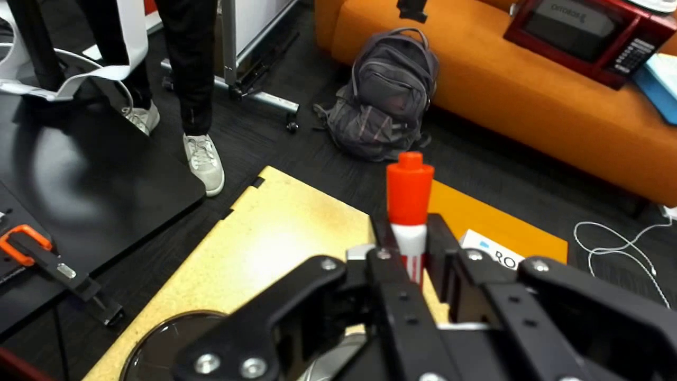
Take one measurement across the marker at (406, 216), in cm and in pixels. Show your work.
Physical size ~ 1.6 cm
Edges: (388, 215), (426, 219)
Apparent size = sqrt((426 - 388)**2 + (219 - 215)**2) = 38 px
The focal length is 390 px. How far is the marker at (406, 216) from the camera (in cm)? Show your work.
Distance = focal length * physical size / apparent size = 390 * 1.6 / 38 = 16.4 cm
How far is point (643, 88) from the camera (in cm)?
143.3
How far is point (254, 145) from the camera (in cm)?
145.4
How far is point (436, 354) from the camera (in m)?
0.076
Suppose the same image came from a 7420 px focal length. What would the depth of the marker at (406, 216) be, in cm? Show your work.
Distance = focal length * physical size / apparent size = 7420 * 1.6 / 38 = 312.4 cm
